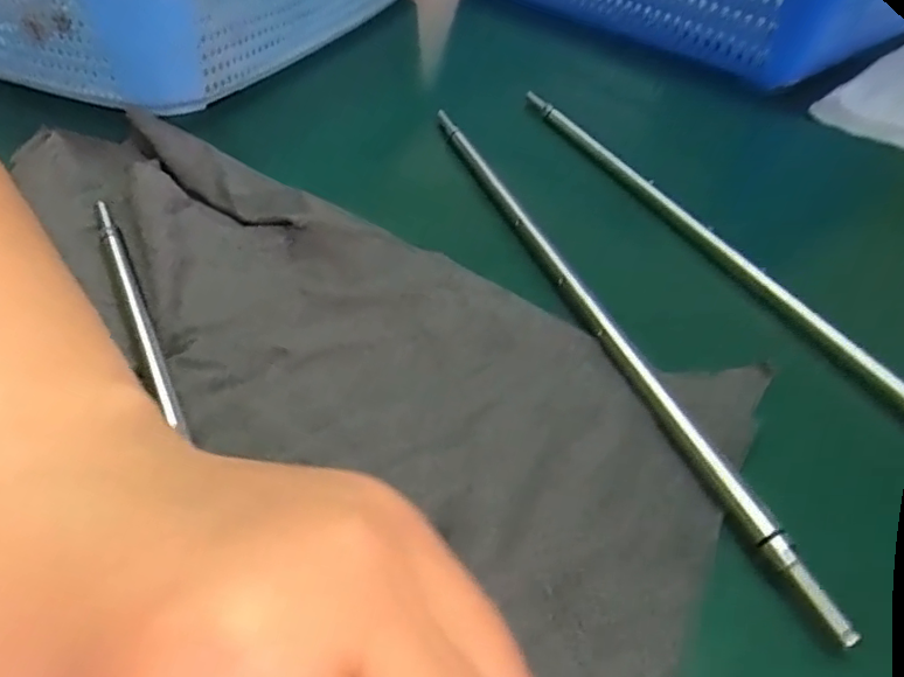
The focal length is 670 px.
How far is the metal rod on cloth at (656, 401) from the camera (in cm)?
23.9
